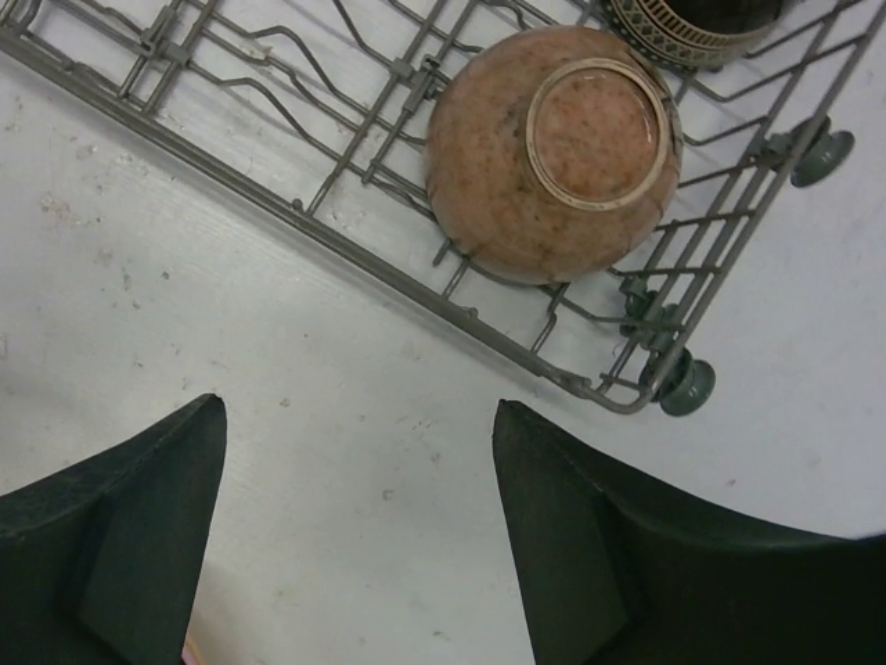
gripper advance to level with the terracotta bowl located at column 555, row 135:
6.0 inches
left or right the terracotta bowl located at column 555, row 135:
right
